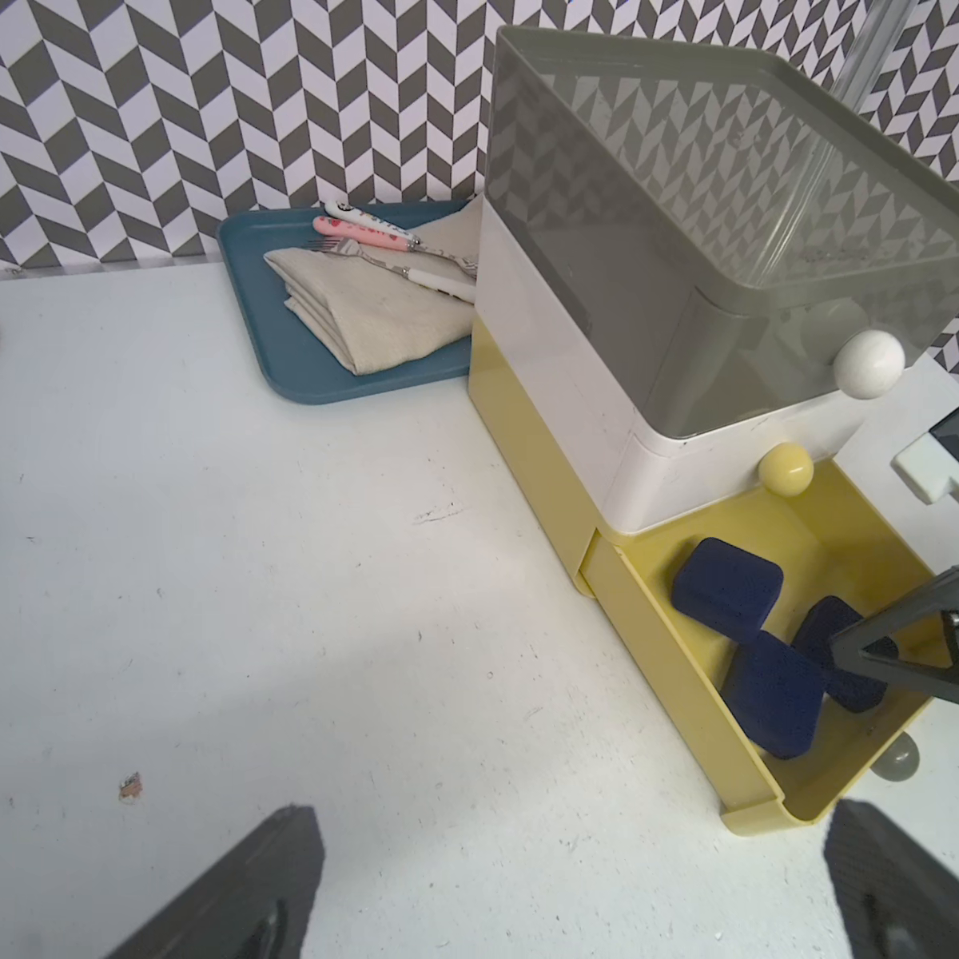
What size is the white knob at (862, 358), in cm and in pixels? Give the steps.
Physical size ≈ 2.7 cm
Edge pixels: (847, 343), (891, 387)
Size in the image = √((891 - 847)² + (387 - 343)²) = 62 px
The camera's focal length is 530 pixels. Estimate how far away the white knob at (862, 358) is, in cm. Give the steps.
Depth = focal length · physical size / size in the image = 530 · 2.7 / 62 = 23.1 cm
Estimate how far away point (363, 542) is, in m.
0.346
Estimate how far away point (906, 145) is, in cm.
66.2
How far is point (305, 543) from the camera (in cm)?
33.7
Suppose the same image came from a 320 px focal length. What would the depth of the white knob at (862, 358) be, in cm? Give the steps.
Depth = focal length · physical size / size in the image = 320 · 2.7 / 62 = 13.9 cm
